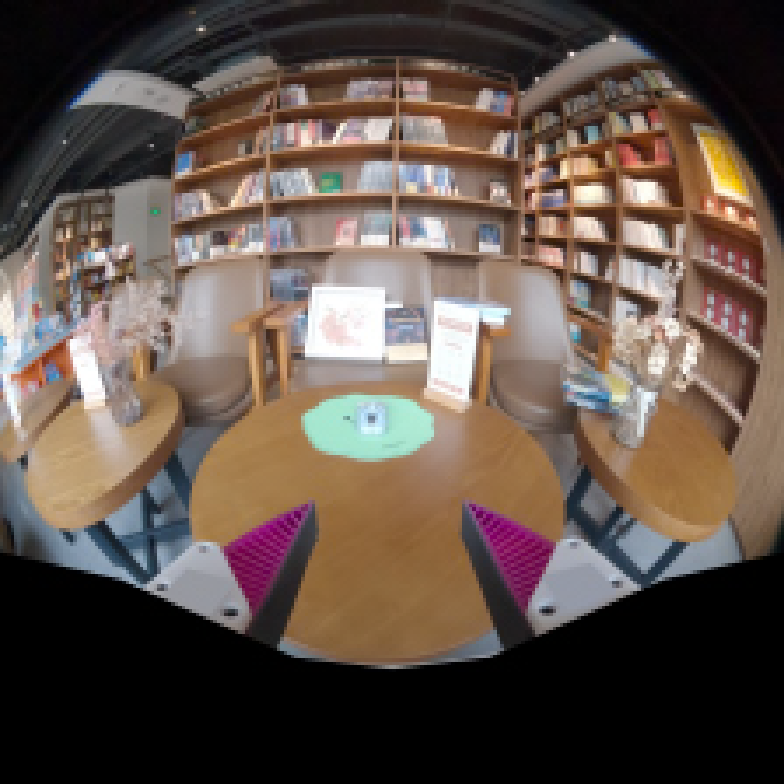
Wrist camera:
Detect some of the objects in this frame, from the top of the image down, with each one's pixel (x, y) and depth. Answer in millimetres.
1. book: [330, 180]; 1770 mm
2. book: [348, 225]; 2037 mm
3. book: [488, 232]; 1945 mm
4. brown leather chair: [400, 274]; 1203 mm
5. framed picture: [348, 323]; 1152 mm
6. book: [404, 327]; 1149 mm
7. white sign stand: [453, 341]; 612 mm
8. brown leather chair: [218, 365]; 1079 mm
9. brown leather chair: [526, 386]; 991 mm
10. light blue toy camera: [369, 418]; 582 mm
11. glass vase: [631, 421]; 497 mm
12. green placemat: [327, 425]; 580 mm
13. round wooden side table: [390, 579]; 305 mm

